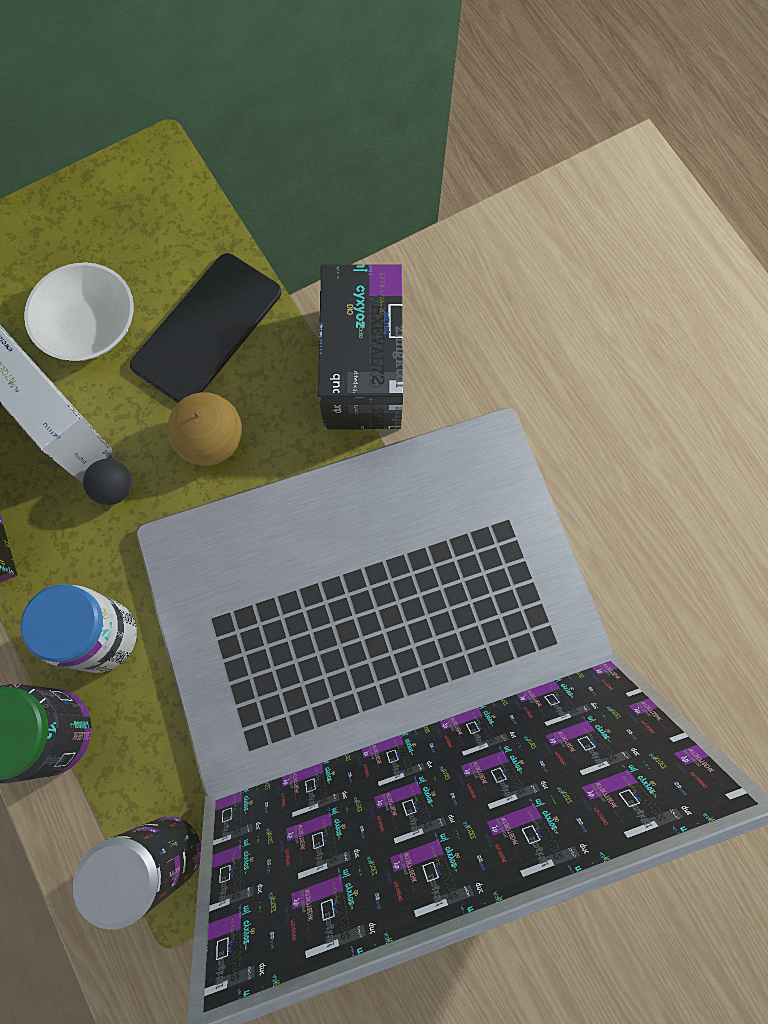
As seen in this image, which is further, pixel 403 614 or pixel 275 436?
pixel 275 436

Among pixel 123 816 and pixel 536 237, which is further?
pixel 536 237

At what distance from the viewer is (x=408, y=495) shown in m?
0.692

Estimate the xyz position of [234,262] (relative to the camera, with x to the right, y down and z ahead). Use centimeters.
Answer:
(-14.0, -23.4, 75.4)

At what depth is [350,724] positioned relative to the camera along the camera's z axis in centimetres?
64.3

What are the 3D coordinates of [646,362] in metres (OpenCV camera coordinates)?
(0.241, -0.137, 0.738)

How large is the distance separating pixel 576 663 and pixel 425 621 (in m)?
0.127

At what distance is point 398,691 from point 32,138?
73.3 centimetres

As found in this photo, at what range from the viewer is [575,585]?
672 mm

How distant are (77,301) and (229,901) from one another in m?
0.536

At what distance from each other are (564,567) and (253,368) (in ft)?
1.081

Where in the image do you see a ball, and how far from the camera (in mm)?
(107, 482), 667 mm

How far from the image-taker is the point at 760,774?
0.646 m

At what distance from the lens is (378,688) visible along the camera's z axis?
0.650 metres

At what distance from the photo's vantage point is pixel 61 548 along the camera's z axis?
0.691 m

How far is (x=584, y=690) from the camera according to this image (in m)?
0.618

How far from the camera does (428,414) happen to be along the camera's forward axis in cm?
72.5

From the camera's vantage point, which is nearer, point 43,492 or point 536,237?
point 43,492

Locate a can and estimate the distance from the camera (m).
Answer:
(135, 871), 0.501 m
